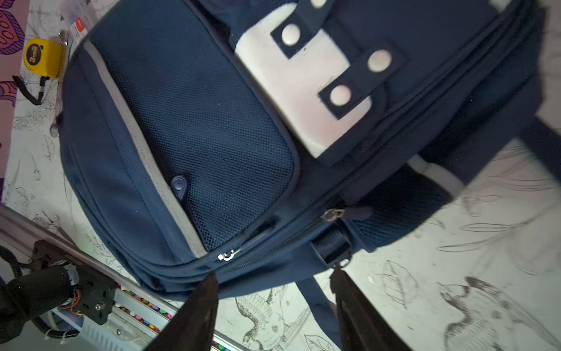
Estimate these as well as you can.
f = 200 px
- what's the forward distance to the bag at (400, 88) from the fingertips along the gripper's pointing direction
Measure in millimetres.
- ~81 mm
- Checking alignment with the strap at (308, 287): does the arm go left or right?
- Right
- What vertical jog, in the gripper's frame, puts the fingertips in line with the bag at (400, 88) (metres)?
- Up 0.074 m
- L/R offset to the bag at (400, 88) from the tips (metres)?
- Right 0.087 m
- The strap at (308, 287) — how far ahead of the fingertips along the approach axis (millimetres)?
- ~94 mm
